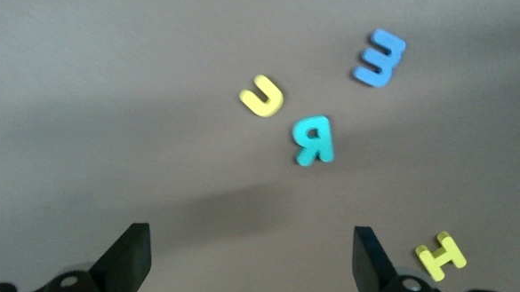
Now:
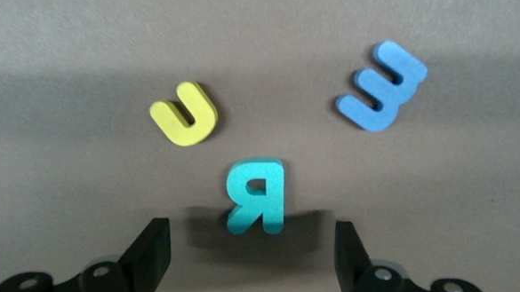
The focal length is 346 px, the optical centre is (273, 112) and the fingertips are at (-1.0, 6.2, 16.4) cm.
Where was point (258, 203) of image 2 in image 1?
[315, 143]
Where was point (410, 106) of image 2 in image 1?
[398, 67]
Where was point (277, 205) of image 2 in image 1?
[327, 142]
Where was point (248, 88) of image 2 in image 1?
[297, 73]
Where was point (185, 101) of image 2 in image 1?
[260, 87]
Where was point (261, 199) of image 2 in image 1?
[317, 140]
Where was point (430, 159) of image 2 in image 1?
[417, 98]
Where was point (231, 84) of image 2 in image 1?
[286, 72]
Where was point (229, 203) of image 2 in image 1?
[297, 147]
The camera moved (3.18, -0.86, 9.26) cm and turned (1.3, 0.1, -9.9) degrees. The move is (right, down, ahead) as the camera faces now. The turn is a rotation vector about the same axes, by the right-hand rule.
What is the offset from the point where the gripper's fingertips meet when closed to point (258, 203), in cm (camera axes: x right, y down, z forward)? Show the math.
In image 1: (315, 143)
Lens distortion: small
With the camera's turn undone = (315, 143) rotated by (-1.3, -0.1, 9.9) degrees = (308, 158)
Disparity in x = 308 - 258 = 50 px
Pixels from centre = 308 - 273 = 35 px
Depth = (focal length * move right - pixels from centre * move ahead) / disparity = (346 * 3.18 - 35 * 9.26) / 50 = (1100.28 - 324.1) / 50 = 776.18 / 50 = 15.5 cm
Right of the camera = (x - centre x) * depth / focal length = (258 - 273) * 15.5 / 346 = -0.7 cm
Down from the camera = (y - centre y) * depth / focal length = (203 - 112) * 15.5 / 346 = 4.1 cm
Offset = (right, down, depth) - fingertips = (-0.7, 4.1, 15.5) - (-1.0, 6.2, 16.4) = (0.3, -2.1, -0.9) cm
Between the fingers? no
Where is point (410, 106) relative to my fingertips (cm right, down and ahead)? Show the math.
In image 1: (398, 67)
Lens distortion: small
With the camera's turn undone = (398, 67) rotated by (-1.3, -0.1, 9.9) degrees = (402, 97)
Disparity in y = 97 - 106 = -9 px, too small to triangulate
Depth: about 15.5 cm
Right of the camera = (x - centre x) * depth / focal length = (410 - 273) * 15.5 / 346 = 6.1 cm
Down from the camera = (y - centre y) * depth / focal length = (106 - 112) * 15.5 / 346 = -0.3 cm
Offset = (right, down, depth) - fingertips = (6.1, -0.3, 15.5) - (-1.0, 6.2, 16.4) = (7.1, -6.5, -0.9) cm
Between the fingers? no
